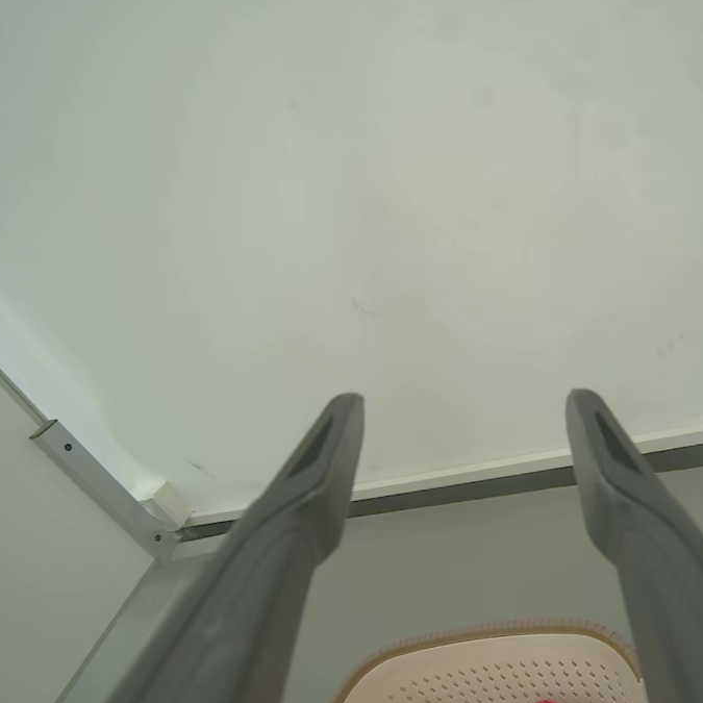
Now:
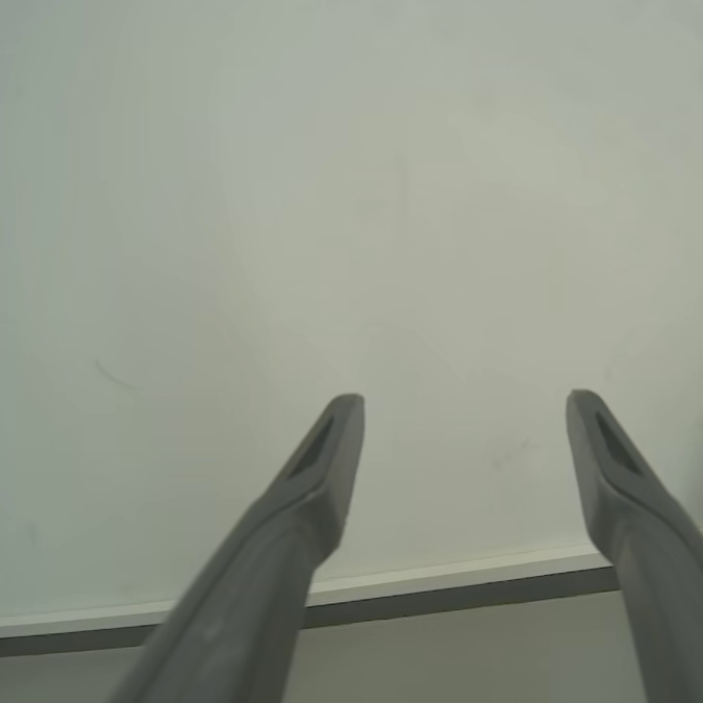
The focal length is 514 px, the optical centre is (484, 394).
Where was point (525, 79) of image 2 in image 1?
[680, 27]
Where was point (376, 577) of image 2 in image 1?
[561, 453]
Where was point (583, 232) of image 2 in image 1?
out of view
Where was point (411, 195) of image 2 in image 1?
[589, 136]
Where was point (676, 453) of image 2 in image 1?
out of view
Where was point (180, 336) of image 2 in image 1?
[417, 271]
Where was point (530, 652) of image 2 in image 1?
[694, 504]
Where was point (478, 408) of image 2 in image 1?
[644, 305]
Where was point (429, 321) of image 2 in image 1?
[604, 236]
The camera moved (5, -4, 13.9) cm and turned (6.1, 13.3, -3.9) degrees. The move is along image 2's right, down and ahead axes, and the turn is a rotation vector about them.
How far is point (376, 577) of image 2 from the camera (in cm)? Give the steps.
Match in image 1: (561, 453)
Lens distortion: small
Without the rotation = (561, 453) rotated by (-6.1, -13.3, 3.9) degrees = (435, 510)
Parallax in y = 510 - 577 = -67 px
Pixels from centre = 510 - 394 = 116 px
Depth = (focal length * move down - pixels from centre * move ahead) / parallax = (514 * (-4) - 116 * 13.9) / (-67) = (-2056 - 1612.4) / (-67) = -3668.4 / (-67) = 54.8 cm
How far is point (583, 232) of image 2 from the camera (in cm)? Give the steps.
Match in image 1: out of view, so can't triangulate
Estimated depth ≈ 37.8 cm
